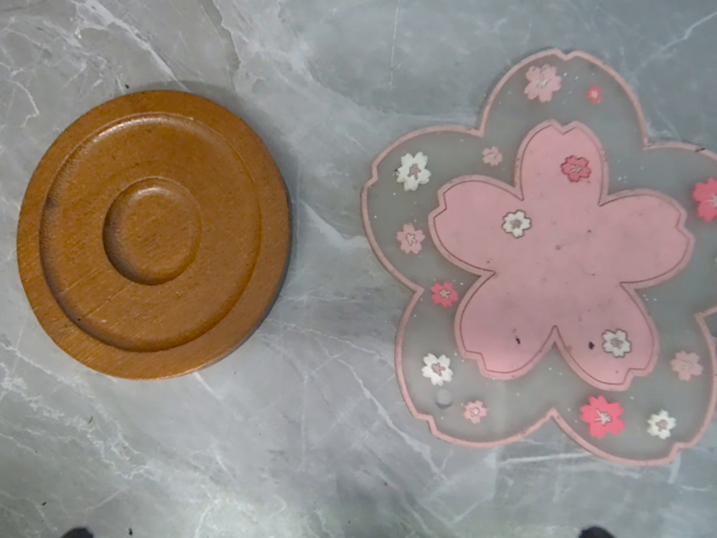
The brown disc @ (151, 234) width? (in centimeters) 11 cm
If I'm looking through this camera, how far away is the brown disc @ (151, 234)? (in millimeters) 198 mm
